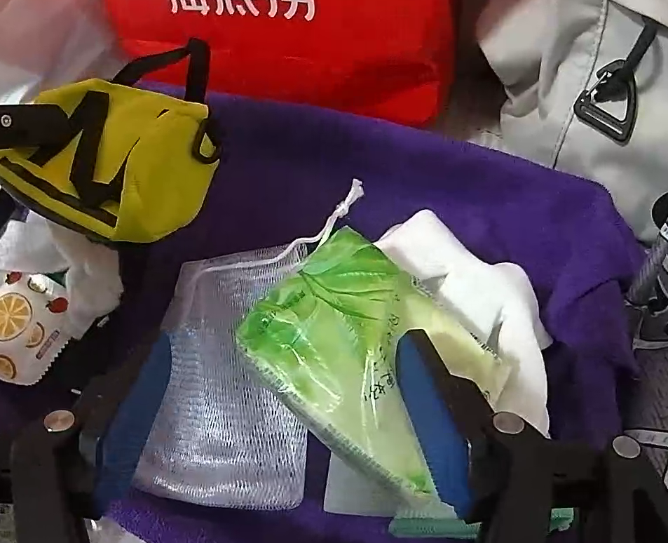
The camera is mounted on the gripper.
Tell me: the grey bag at pixel (591, 15) or the green tissue pack at pixel (324, 310), which is nearer the camera? Tell me briefly.

The green tissue pack is nearer the lens.

Taking 10 cm as the threshold, is pixel (260, 520) beyond it from the camera?

yes

Pixel (266, 355) or the purple towel at pixel (521, 198), which one's closer? Tell me briefly.

Should be pixel (266, 355).

is the camera less than 33 cm away from pixel (592, 342)

yes

What's the distance to pixel (214, 78) from the camera position (cm)? Tell me briefly.

Roughly 24.5 cm.

Where along the depth axis is pixel (316, 500), counting from the camera (cm)? Tell me briefly.

15.3 cm, roughly.

Estimate depth: the orange-print packet at pixel (16, 317). Measure in cm. Tell me briefly.

That's 16.7 cm.

